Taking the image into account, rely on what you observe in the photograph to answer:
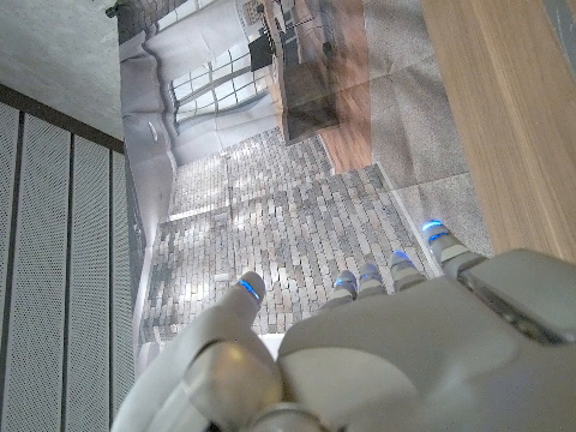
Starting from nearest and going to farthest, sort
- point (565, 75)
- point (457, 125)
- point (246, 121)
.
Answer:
point (565, 75)
point (457, 125)
point (246, 121)

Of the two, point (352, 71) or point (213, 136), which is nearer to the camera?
point (352, 71)

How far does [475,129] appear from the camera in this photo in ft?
1.186

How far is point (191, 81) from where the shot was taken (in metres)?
0.737

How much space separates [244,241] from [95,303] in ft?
3.641

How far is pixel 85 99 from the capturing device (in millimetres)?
1302

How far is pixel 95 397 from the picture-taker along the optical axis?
118.6 cm

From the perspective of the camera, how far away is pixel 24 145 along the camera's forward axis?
1191 millimetres

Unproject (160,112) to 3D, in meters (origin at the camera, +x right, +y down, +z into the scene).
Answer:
(-0.352, -0.262, 0.761)

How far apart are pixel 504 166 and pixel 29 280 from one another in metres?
1.532

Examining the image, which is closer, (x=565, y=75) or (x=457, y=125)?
(x=565, y=75)

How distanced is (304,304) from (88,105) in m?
1.438

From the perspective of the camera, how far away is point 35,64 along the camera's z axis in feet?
3.649

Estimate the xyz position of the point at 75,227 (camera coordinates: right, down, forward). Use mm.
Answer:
(-996, 52, 1279)

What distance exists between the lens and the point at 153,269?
69.6 centimetres

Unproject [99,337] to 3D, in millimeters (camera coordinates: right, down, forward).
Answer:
(-884, 527, 1253)

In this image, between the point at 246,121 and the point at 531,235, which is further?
the point at 246,121

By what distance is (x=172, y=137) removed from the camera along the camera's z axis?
72.8cm

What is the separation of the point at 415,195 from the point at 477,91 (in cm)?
16.9

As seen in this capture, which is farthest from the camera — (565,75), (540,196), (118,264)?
(118,264)

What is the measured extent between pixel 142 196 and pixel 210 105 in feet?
0.979

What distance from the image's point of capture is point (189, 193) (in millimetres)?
685

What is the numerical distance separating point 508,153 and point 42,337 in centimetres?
154.5
